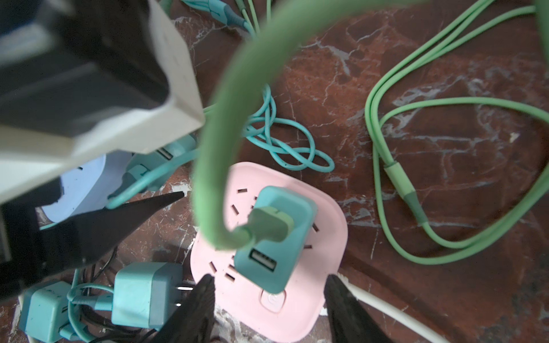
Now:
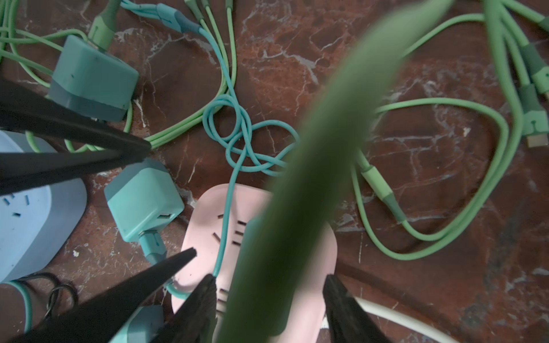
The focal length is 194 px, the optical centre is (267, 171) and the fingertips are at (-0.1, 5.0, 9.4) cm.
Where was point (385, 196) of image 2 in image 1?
[406, 194]
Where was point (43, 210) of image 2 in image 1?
[98, 168]
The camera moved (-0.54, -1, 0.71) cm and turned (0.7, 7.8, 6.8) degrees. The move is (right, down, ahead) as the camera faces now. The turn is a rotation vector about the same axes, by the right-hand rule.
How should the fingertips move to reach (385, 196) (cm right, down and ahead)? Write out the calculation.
Match in image 1: (406, 194)
Lens distortion: small
Without the rotation = (406, 194) rotated by (-0.7, -7.8, -6.8) degrees = (371, 181)
Shift in y = 181 - 196 = -15 px
Pixels from centre = 181 - 171 = 10 px
Depth = (focal length · move down - pixels from centre · move ahead) / shift = (194 · (-1) - 10 · 0.71) / (-15) = (-194 - 7.1) / (-15) = -201.1 / (-15) = 13.4 cm
Right of the camera = (x - centre x) · depth / focal length = (385 - 267) · 13.4 / 194 = 8.2 cm
Down from the camera = (y - centre y) · depth / focal length = (196 - 171) · 13.4 / 194 = 1.7 cm
From the fingertips = (right, down, depth) - fingertips = (8.2, 1.7, 13.4) - (-0.1, 5.0, 9.4) = (8.3, -3.3, 4.0) cm
Would the fingertips close on that exact spot? no
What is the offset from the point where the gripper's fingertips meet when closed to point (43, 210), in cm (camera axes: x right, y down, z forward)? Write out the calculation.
Match in image 1: (98, 168)
Lens distortion: small, but non-square pixels can throw off triangulation
Estimated depth ≈ 14.6 cm
Right of the camera ≈ -17.0 cm
Down from the camera ≈ 2.7 cm
From the fingertips = (right, down, depth) - fingertips = (-17.0, 2.7, 14.6) - (-0.1, 5.0, 9.4) = (-16.9, -2.3, 5.2) cm
Would the fingertips close on that exact spot? no
